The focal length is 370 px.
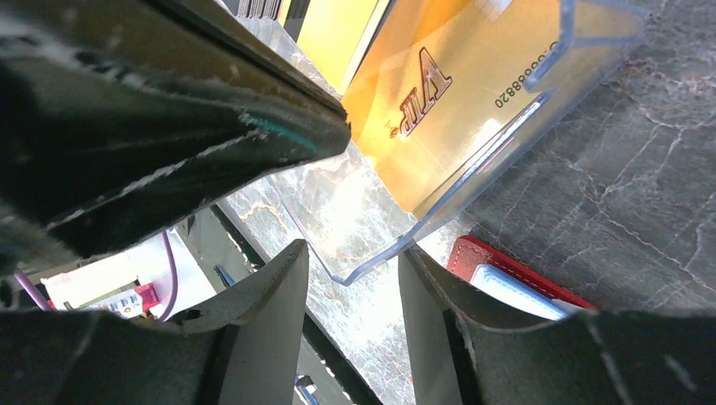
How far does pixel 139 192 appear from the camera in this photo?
0.092 meters

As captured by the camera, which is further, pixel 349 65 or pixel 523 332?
pixel 349 65

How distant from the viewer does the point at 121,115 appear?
0.070 metres

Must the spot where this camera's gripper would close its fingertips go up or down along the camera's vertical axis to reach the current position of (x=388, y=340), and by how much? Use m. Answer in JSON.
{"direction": "down", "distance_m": 0.063}

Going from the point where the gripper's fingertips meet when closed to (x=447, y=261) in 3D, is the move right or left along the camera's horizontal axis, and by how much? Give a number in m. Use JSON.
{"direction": "right", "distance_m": 0.042}

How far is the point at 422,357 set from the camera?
93mm

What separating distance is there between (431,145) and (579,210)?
52 millimetres

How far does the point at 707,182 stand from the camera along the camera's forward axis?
0.093 metres

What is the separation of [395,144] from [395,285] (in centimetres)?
9.2

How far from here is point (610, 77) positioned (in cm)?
10.1

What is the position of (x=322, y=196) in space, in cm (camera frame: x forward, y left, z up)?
(21.9, 2.0, 0.5)

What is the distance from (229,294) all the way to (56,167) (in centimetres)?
4.4

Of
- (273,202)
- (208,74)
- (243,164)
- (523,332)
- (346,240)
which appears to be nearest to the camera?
(523,332)

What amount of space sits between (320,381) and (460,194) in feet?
0.789

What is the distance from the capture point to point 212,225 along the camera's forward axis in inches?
14.57

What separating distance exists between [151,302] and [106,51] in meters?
0.807

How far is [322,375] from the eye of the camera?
294 mm

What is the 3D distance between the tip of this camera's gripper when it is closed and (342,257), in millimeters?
75

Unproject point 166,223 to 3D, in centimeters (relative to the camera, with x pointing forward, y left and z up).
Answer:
(9.7, 5.1, -0.5)

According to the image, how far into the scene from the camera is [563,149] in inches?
4.51

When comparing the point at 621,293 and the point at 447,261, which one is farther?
the point at 447,261

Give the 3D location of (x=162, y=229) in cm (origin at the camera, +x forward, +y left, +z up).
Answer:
(9.8, 5.2, -0.7)

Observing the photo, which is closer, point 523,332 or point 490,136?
point 523,332

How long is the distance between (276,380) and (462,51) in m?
0.100

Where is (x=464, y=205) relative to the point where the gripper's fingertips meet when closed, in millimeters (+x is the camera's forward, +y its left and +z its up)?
(-9, -43, 17)

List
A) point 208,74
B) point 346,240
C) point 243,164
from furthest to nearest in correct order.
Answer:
point 346,240, point 243,164, point 208,74

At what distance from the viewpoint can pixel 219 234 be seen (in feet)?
1.200
